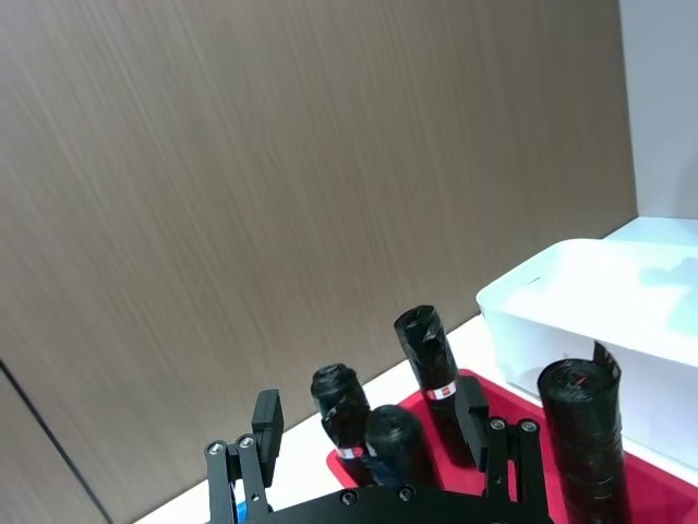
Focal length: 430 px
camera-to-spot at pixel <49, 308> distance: 0.432 m
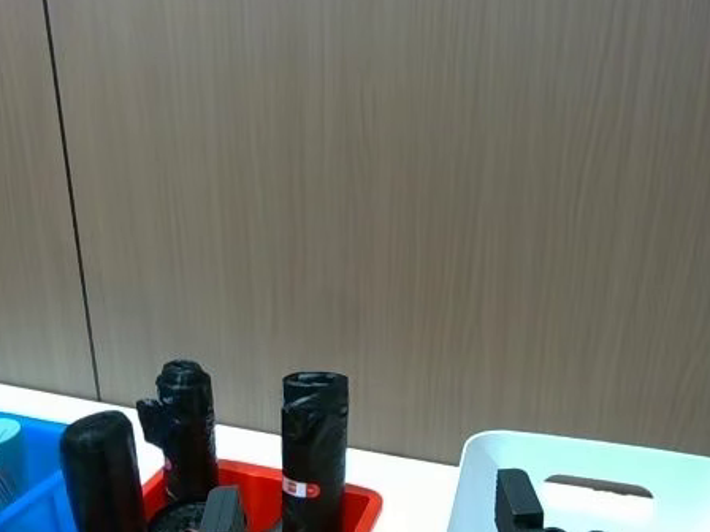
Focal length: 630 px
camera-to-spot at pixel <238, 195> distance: 0.620 m
